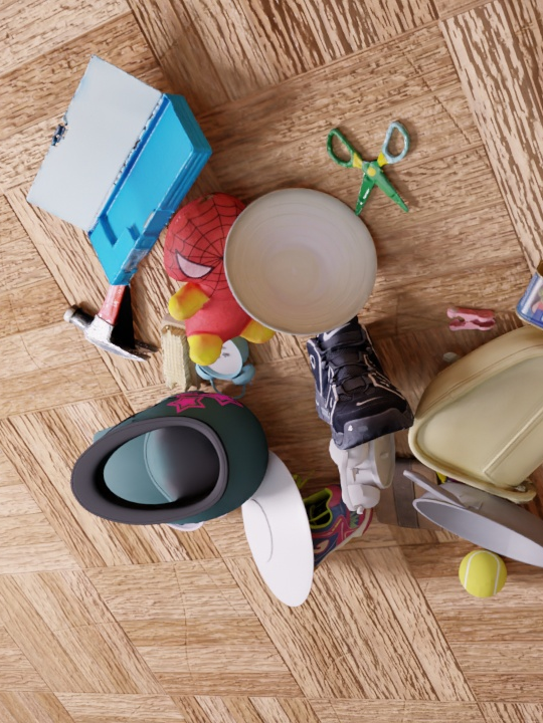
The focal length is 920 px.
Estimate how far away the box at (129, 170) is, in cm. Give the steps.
Edges: (183, 95), (101, 266)
Real span across the view ≈ 22.4 cm
Span in pixels = √((183 − 101)² + (266 − 95)²) = 190 px
Depth = focal length × real span / span in pixels = 920 × 22.4 / 190 = 108.5 cm
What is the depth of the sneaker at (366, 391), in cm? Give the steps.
Edges: (324, 332), (377, 439)
Real span across the view ≈ 14.0 cm
Span in pixels = √((377 − 324)² + (439 − 332)²) = 119 px
Depth = focal length × real span / span in pixels = 920 × 14.0 / 119 = 108.2 cm
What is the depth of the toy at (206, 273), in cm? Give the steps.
Edges: (181, 207), (216, 360)
Real span across the view ≈ 19.2 cm
Span in pixels = √((216 − 181)² + (360 − 207)²) = 157 px
Depth = focal length × real span / span in pixels = 920 × 19.2 / 157 = 112.5 cm
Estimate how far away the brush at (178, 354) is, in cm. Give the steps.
Edges: (165, 317), (187, 391)
Real span across the view ≈ 10.7 cm
Span in pixels = √((187 − 165)² + (391 − 317)²) = 77 px
Depth = focal length × real span / span in pixels = 920 × 10.7 / 77 = 127.8 cm
